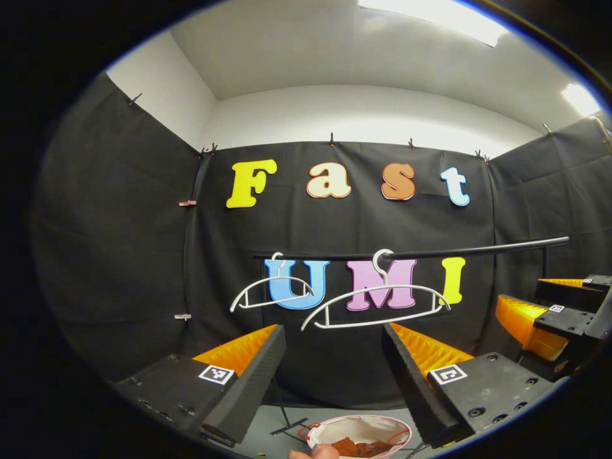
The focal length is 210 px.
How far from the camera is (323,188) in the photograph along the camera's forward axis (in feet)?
3.562

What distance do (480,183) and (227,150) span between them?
1713 millimetres

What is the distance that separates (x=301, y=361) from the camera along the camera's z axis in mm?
899

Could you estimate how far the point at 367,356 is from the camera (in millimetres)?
839

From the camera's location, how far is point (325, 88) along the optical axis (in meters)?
1.564

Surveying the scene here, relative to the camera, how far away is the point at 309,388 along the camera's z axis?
849 mm

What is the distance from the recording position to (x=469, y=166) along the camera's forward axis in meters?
0.960

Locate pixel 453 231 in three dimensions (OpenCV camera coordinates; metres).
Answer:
(0.816, 0.006, 0.920)

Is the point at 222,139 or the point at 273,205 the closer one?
the point at 273,205

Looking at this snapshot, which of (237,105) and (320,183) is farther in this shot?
(237,105)

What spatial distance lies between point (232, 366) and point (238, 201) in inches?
45.00

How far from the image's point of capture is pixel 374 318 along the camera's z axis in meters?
0.888

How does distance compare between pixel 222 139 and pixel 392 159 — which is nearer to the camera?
pixel 392 159

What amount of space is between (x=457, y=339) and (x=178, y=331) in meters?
1.627

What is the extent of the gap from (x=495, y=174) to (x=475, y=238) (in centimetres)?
62.4

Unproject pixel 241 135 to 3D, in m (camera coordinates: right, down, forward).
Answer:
(-0.592, -0.936, 1.575)

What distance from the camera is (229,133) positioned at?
5.288ft
